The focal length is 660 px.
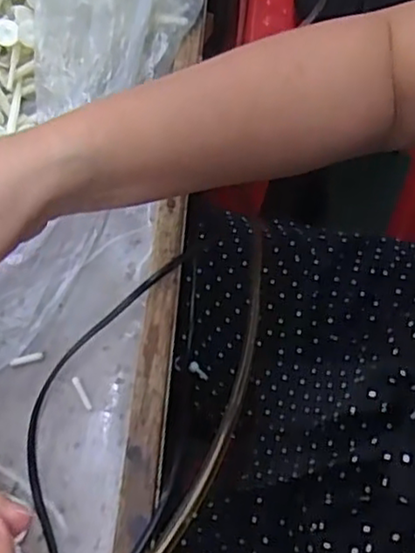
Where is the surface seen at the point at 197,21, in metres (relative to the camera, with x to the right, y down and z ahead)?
(-0.008, -0.200, 0.497)

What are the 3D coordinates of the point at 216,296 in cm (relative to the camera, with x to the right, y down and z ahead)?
(0.6, 1.4, 53.5)

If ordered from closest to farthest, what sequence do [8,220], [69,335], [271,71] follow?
[8,220], [271,71], [69,335]

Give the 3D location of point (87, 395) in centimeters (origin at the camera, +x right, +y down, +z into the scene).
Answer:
(-7.3, 7.0, 41.5)

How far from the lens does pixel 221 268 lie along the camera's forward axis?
53.8 cm

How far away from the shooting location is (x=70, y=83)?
0.428 metres

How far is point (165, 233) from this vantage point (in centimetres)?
43.2

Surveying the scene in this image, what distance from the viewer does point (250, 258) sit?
21.24 inches

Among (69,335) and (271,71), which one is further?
(69,335)

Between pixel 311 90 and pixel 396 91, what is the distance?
49 millimetres

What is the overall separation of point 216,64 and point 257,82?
25mm

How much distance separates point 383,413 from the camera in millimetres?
336

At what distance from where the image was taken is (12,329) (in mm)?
426

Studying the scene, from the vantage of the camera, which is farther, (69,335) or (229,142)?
(69,335)

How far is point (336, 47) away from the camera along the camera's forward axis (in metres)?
0.340

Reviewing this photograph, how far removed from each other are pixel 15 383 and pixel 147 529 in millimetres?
120

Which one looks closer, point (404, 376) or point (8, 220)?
point (8, 220)

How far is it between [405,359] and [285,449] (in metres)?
0.112

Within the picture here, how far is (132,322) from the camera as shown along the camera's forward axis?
17.33 inches

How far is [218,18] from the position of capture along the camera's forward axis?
0.984m

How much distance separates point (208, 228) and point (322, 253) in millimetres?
97

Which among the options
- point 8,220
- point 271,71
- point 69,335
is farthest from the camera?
point 69,335

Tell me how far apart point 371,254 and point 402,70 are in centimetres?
21.0
